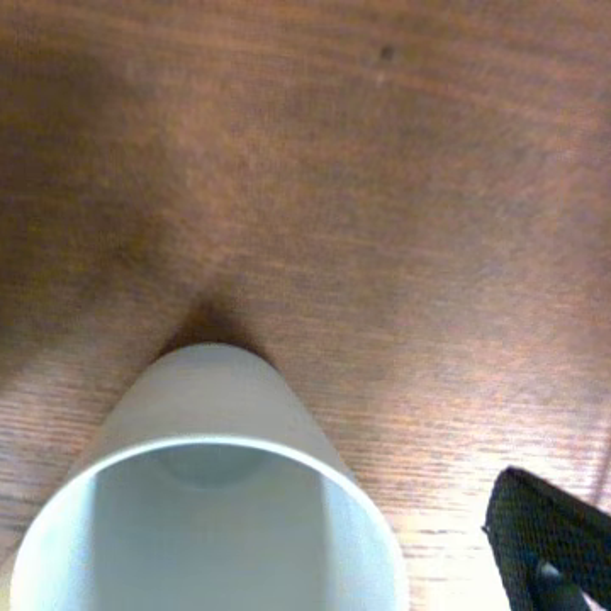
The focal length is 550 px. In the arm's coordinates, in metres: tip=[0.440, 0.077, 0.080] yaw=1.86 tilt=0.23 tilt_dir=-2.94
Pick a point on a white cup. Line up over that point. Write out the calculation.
White cup: pixel (209, 515)
Spot straight below the gripper: (224, 370)
Offset right in the picture ≈ -0.005 m
Offset up in the picture ≈ -0.048 m
Picture right, in the arm's axes = (cos(yaw), sin(yaw)) = (cos(1.86), sin(1.86)) = (-0.285, 0.958)
Picture up, in the arm's axes = (-sin(yaw), cos(yaw)) = (-0.958, -0.285)
Move = offset right · picture right + offset up · picture up = -0.005 · (-0.285, 0.958) + (-0.048) · (-0.958, -0.285) = (0.047, 0.009) m
Target = tip + move = (0.440, 0.077) + (0.047, 0.009) = (0.487, 0.086) m
Length of the move = √(0.047² + 0.009²) = 0.048 m
Already lined up (within 0.02 m)? 0.048 ≥ 0.02, so no
